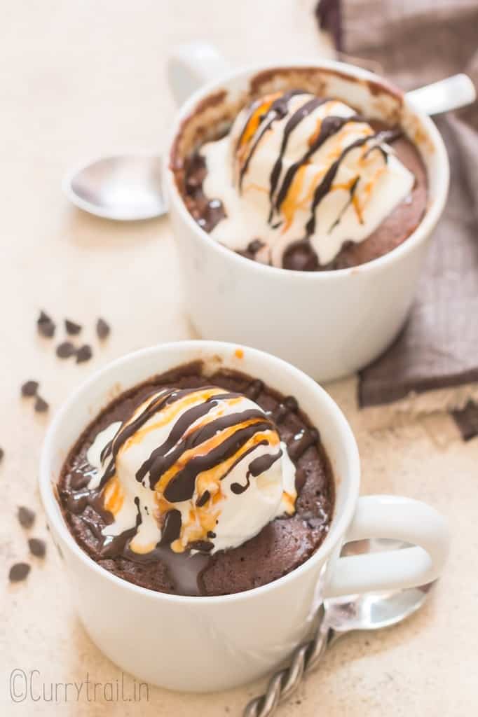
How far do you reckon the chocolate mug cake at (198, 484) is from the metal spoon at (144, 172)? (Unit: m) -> 0.201 m.
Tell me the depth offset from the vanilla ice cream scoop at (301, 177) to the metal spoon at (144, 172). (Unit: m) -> 0.085 m.
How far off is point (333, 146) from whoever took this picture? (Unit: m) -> 0.468 m.
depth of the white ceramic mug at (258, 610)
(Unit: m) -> 0.375 m.
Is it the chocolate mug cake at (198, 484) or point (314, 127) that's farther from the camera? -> Point (314, 127).
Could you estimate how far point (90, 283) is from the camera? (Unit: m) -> 0.521 m.
